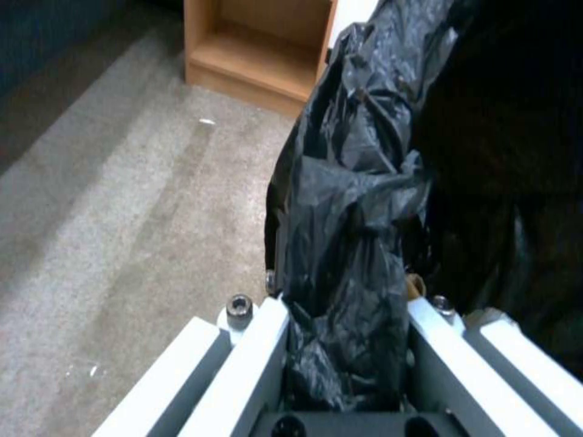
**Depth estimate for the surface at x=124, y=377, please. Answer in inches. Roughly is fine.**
Somewhere near 18 inches.

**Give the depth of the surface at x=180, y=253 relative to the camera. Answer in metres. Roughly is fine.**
Around 0.59 metres.

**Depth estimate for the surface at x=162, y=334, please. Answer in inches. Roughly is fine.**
Estimated at 20 inches.

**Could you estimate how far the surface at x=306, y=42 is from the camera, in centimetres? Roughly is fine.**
Close to 110 centimetres.

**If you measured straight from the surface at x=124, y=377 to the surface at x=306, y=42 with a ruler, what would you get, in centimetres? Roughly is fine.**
About 98 centimetres apart.

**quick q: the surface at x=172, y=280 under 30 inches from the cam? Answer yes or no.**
Yes.

